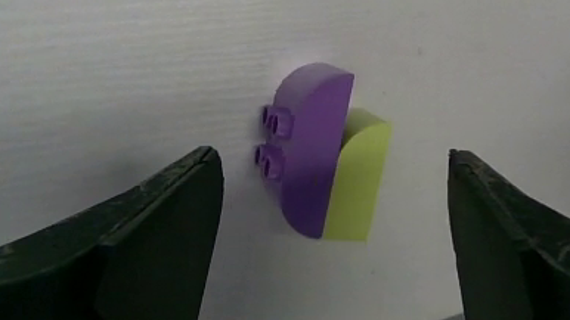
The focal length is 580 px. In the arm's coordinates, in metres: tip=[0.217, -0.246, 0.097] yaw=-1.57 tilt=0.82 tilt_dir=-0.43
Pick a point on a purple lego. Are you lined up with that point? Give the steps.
Purple lego: at (303, 121)
Spot straight below the gripper: (250, 107)
Gap right in the image ≈ 0.011 m
Gap up in the image ≈ -0.001 m
Image right, in the arm's axes = (cos(yaw), sin(yaw)) = (cos(-1.57), sin(-1.57)) = (0.001, -1.000)
Image up, in the arm's axes = (-sin(yaw), cos(yaw)) = (1.000, 0.001)
Move = gap right × image right + gap up × image up = 0.011 × (0.001, -1.000) + (-0.001) × (1.000, 0.001) = (-0.001, -0.011) m
Goal = tip + move = (0.217, -0.246) + (-0.001, -0.011) = (0.216, -0.257) m
Length of the move = √((-0.001)² + (-0.011)²) = 0.011 m
Lined up (within 0.02 m)? 0.011 < 0.02, so yes
